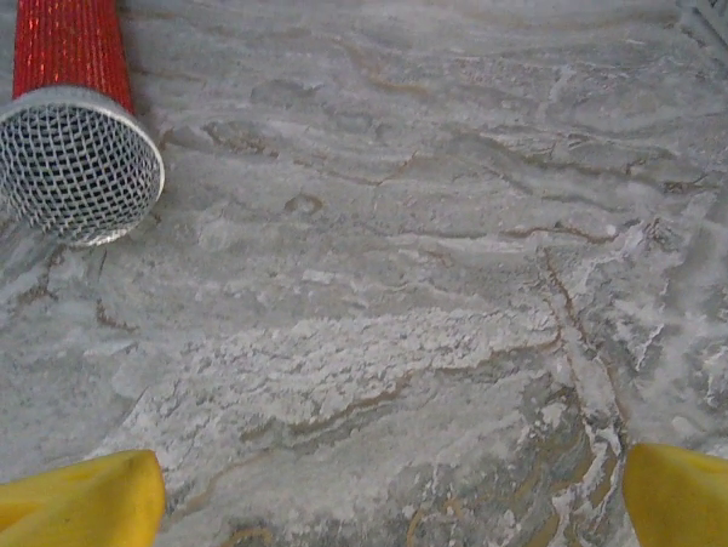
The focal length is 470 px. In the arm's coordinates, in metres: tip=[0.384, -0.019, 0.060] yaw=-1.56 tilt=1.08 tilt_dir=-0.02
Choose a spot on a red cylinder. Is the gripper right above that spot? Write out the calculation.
Red cylinder: at (68, 39)
Where the gripper would land: (387, 517)
Gap right in the picture: about -0.121 m
Gap up in the picture: about 0.157 m
Picture right, in the arm's axes = (cos(yaw), sin(yaw)) = (cos(-1.56), sin(-1.56)) = (0.011, -1.000)
Picture up, in the arm's axes = (-sin(yaw), cos(yaw)) = (1.000, 0.011)
Move = gap right * picture right + gap up * picture up = -0.121 * (0.011, -1.000) + 0.157 * (1.000, 0.011) = (0.156, 0.123) m
Goal = tip + move = (0.384, -0.019) + (0.156, 0.123) = (0.540, 0.104) m
Length of the move = sqrt(0.156^2 + 0.123^2) = 0.199 m
Lined up (within 0.02 m)? 0.199 >= 0.02, so no
